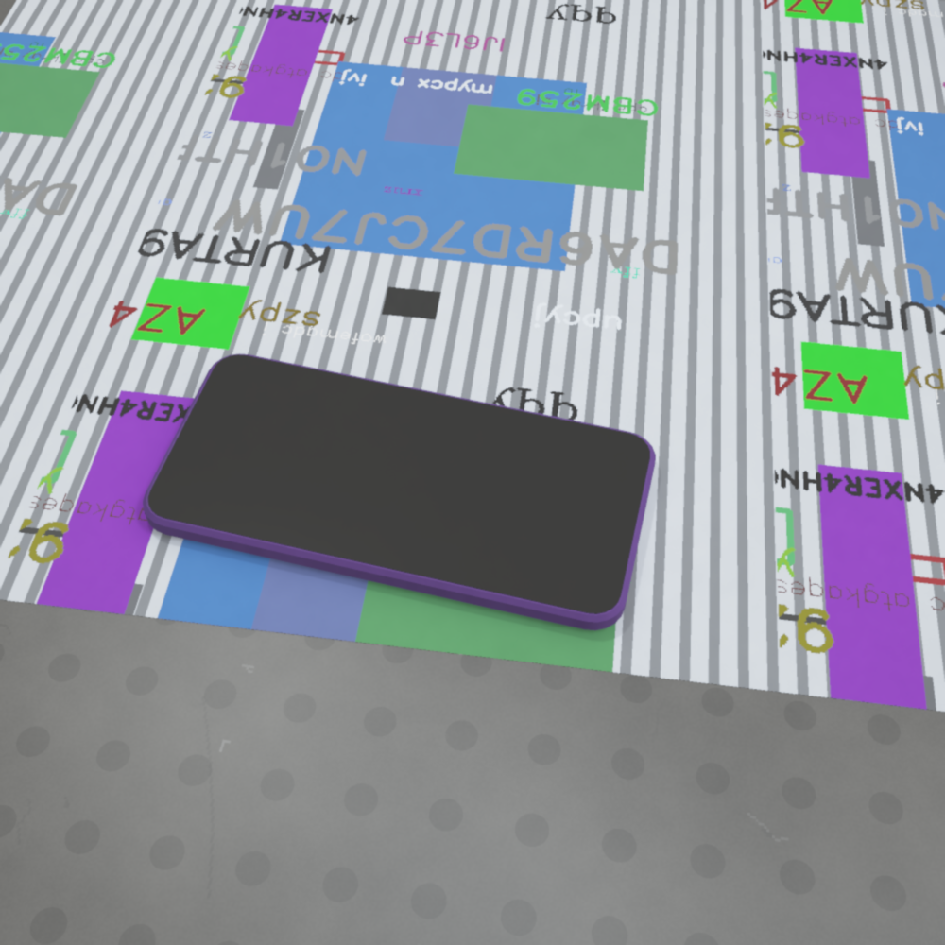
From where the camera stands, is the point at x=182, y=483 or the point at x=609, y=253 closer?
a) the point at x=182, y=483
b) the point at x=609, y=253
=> a
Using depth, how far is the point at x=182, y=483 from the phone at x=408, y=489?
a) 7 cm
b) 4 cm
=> a
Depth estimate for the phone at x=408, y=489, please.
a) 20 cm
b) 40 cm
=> b
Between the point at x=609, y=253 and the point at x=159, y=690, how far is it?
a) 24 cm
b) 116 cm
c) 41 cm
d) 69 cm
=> a
